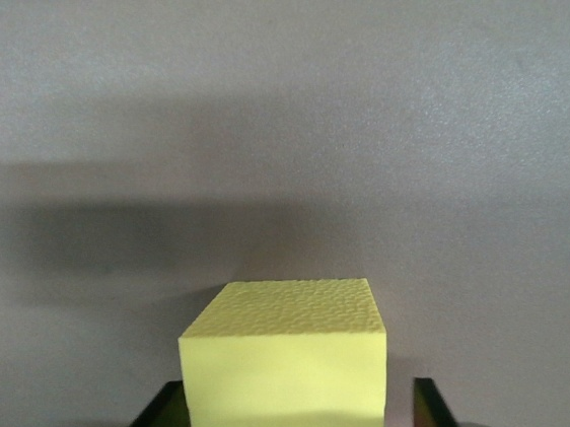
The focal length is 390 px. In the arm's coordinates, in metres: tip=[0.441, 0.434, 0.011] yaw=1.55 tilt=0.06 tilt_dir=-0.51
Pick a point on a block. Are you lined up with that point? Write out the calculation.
Block: pixel (282, 357)
Going straight down, the gripper lands at: (301, 387)
Gap right in the picture ≈ -0.001 m
Gap up in the picture ≈ 0.036 m
Picture right, in the arm's axes = (cos(yaw), sin(yaw)) = (cos(1.55), sin(1.55)) = (0.021, 1.000)
Picture up, in the arm's axes = (-sin(yaw), cos(yaw)) = (-1.000, 0.021)
Move = gap right * picture right + gap up * picture up = -0.001 * (0.021, 1.000) + 0.036 * (-1.000, 0.021) = (-0.036, 0.000) m
Target = tip + move = (0.441, 0.434) + (-0.036, 0.000) = (0.405, 0.434) m
Distance to move = sqrt((-0.036)^2 + 0.000^2) = 0.036 m
Lined up (within 0.02 m)? 0.036 >= 0.02, so no
